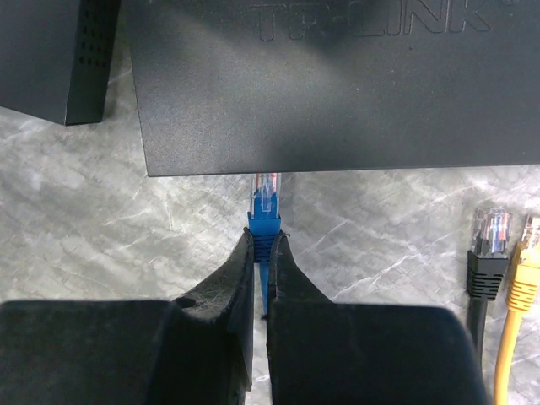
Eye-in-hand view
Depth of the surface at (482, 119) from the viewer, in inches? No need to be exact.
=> 4 in, roughly.
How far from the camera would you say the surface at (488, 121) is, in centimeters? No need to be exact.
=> About 11 cm from the camera.
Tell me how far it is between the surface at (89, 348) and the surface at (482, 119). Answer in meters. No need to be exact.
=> 0.13 m or so.
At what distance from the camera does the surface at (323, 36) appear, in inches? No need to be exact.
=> Maybe 4 in.
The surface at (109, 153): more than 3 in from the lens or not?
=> Yes.
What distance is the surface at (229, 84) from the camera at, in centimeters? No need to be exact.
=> Somewhere near 11 cm.
